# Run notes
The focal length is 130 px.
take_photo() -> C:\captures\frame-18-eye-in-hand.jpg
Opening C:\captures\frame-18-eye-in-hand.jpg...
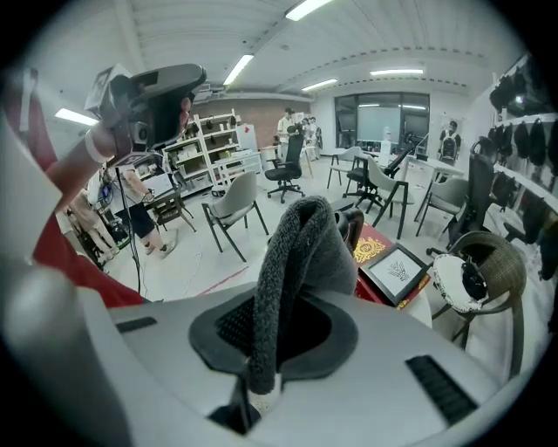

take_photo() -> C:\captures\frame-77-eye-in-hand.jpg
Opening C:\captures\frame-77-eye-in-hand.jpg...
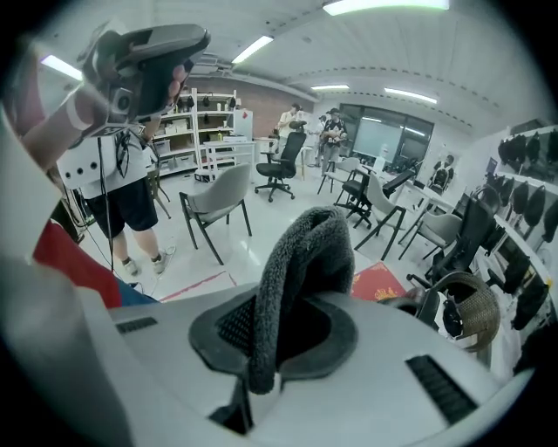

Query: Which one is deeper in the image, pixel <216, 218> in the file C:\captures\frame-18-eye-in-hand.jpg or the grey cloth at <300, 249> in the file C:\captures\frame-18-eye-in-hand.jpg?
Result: Pixel <216, 218> in the file C:\captures\frame-18-eye-in-hand.jpg is further away.
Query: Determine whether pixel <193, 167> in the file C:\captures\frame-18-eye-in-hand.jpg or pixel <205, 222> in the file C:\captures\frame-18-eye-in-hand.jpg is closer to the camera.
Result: Pixel <205, 222> in the file C:\captures\frame-18-eye-in-hand.jpg is in front.
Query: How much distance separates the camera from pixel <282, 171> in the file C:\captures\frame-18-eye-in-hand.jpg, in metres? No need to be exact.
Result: 2.1 m or so.
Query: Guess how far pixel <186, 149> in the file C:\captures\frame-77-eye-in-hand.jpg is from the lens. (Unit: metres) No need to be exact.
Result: 2.5 m, roughly.
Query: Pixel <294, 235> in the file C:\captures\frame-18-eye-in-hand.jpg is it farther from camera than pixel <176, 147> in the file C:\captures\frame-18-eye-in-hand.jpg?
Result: no
